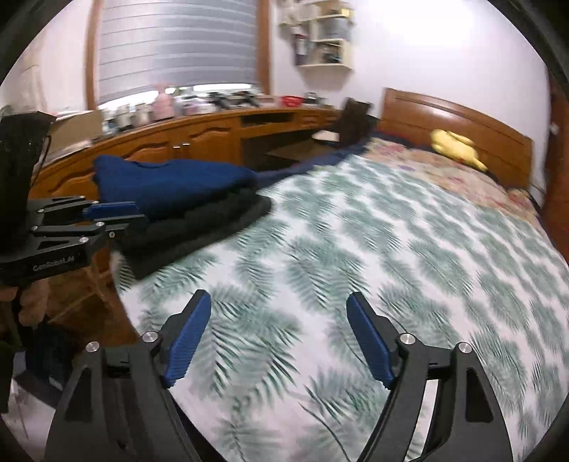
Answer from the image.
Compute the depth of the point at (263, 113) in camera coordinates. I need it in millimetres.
1322 mm
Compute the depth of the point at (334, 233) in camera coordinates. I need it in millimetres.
481 mm
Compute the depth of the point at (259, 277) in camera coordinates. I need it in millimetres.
365 mm
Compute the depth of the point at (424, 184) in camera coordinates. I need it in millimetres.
829 mm
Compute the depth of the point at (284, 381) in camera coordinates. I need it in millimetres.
208 mm
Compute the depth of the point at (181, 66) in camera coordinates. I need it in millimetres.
1099 mm
